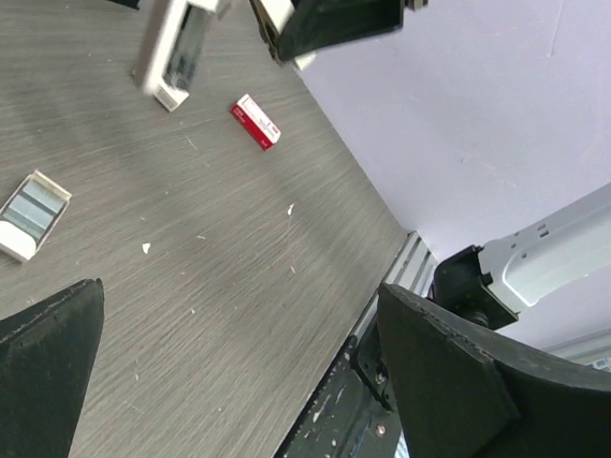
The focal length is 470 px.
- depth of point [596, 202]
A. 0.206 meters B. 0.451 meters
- B
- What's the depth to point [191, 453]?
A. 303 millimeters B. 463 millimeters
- A
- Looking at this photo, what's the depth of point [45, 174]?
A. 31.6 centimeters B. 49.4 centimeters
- A
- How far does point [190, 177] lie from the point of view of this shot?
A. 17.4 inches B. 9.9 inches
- A
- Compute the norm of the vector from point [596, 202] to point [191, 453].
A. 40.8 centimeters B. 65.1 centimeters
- A
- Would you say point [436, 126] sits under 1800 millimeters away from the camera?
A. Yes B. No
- A
